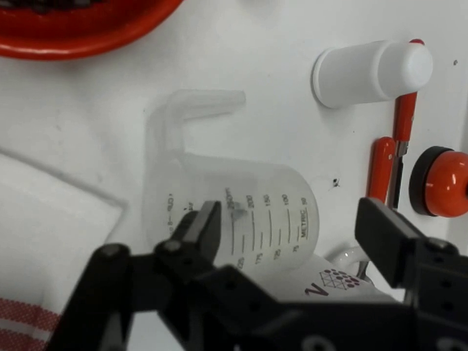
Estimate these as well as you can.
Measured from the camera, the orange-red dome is 326 mm away.
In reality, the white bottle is 41 mm wide.
